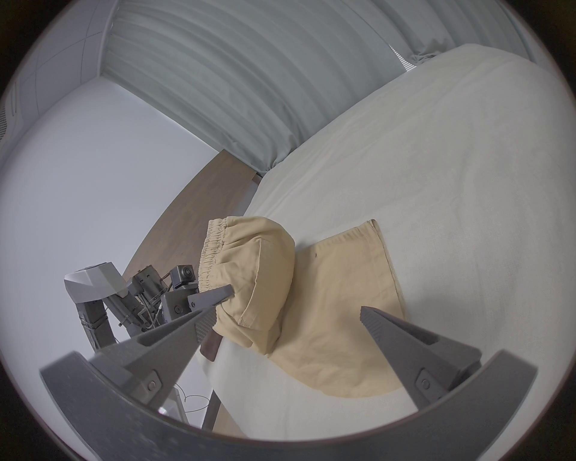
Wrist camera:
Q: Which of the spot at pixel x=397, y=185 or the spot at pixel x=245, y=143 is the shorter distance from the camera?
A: the spot at pixel x=397, y=185
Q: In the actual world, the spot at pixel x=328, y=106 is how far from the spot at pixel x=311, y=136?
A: 25.7 cm
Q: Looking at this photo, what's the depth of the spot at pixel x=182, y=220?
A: 91.5 cm
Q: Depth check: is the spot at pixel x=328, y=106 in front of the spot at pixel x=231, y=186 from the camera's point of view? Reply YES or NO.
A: YES
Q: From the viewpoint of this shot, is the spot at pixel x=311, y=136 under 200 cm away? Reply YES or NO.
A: YES
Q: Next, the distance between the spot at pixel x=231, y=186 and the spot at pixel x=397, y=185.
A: 122.4 cm
